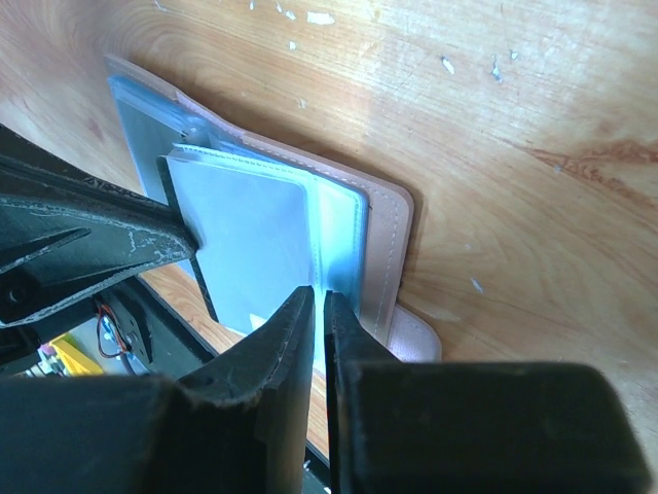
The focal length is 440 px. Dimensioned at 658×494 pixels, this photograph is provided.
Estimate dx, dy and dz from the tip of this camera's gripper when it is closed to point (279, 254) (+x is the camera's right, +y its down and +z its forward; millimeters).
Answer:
(-14, -15, 3)

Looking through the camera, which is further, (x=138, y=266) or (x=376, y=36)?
(x=138, y=266)

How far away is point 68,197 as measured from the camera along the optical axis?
150 mm

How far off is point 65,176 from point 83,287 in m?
0.044

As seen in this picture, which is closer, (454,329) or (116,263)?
(454,329)

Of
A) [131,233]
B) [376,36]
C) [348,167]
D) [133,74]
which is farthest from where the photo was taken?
[133,74]

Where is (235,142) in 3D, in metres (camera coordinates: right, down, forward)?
(-0.031, -0.034, 0.146)

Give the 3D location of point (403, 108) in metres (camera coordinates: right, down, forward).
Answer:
(0.018, -0.033, 0.105)

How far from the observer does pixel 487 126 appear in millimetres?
92

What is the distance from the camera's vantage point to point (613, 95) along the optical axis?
0.074m

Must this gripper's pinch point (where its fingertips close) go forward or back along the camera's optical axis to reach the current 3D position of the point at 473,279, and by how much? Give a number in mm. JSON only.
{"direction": "back", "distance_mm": 36}

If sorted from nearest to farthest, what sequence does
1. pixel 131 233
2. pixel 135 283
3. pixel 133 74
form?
pixel 131 233 < pixel 133 74 < pixel 135 283

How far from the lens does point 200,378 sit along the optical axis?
0.078 metres

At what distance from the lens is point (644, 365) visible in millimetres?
92

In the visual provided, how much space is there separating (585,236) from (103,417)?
90 millimetres

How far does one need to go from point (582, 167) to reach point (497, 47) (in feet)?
0.093

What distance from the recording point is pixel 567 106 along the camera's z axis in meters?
0.080

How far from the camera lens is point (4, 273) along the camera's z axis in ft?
0.547

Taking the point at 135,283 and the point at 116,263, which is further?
the point at 135,283

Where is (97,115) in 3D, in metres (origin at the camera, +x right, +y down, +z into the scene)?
(-0.129, -0.073, 0.246)

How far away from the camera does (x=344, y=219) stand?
128 millimetres

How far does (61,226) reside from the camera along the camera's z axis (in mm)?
155

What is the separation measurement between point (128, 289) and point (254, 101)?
27.4cm

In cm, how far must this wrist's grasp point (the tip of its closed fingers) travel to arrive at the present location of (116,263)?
7.9

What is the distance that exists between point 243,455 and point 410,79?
8.4 cm

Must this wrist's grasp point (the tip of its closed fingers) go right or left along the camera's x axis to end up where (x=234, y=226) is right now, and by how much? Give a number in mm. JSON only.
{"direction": "left", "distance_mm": 29}

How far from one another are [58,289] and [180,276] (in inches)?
3.76
